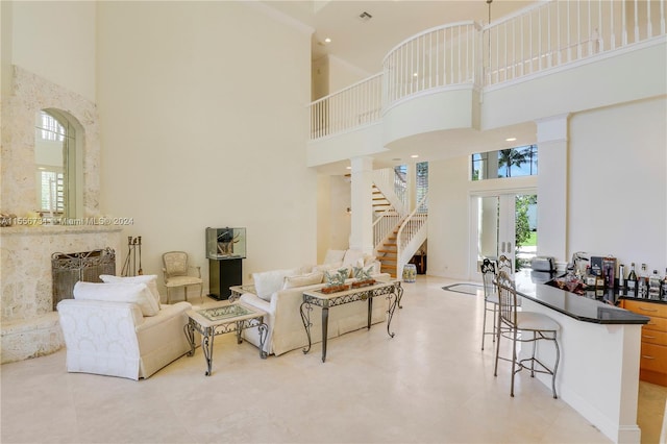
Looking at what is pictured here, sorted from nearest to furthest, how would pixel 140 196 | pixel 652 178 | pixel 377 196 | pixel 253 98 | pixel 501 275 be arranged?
pixel 501 275
pixel 652 178
pixel 140 196
pixel 253 98
pixel 377 196

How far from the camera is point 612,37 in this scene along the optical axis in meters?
3.89

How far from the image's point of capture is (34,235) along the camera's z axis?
4.02m

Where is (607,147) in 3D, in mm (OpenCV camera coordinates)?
(3372, -919, 4059)

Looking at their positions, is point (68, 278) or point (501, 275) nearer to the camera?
point (501, 275)

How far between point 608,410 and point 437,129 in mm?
3886

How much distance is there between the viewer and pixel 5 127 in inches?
154

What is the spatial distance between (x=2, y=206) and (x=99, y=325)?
6.94ft

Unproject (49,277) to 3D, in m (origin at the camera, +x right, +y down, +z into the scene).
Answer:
(-3.60, 0.71, 4.17)

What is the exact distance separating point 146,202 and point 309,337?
3.99m

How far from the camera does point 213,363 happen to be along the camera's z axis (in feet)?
12.1

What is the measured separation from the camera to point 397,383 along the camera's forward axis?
3.24 meters

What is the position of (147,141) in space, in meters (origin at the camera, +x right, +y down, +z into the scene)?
(-3.35, -1.45, 5.93)

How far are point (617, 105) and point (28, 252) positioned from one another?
24.0ft

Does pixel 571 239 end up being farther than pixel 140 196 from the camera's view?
No

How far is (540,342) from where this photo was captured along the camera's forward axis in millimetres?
3469

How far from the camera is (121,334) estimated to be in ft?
10.5

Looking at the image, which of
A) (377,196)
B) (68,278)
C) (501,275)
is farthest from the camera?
(377,196)

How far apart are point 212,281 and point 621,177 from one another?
22.1ft

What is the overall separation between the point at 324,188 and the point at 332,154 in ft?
8.26

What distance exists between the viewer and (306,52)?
8.40 meters

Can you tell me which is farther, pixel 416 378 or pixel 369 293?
pixel 369 293

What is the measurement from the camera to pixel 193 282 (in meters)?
5.87
